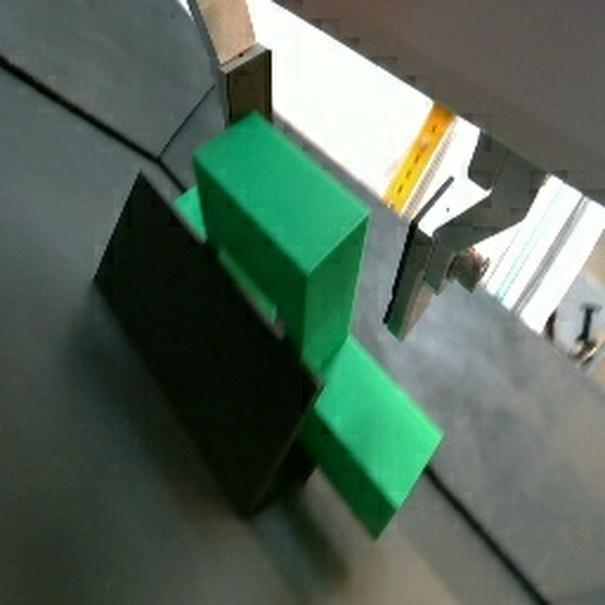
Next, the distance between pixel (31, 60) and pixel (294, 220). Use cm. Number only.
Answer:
38.2
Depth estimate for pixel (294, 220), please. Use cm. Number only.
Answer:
12.0
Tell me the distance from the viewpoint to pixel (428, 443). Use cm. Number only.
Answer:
14.9
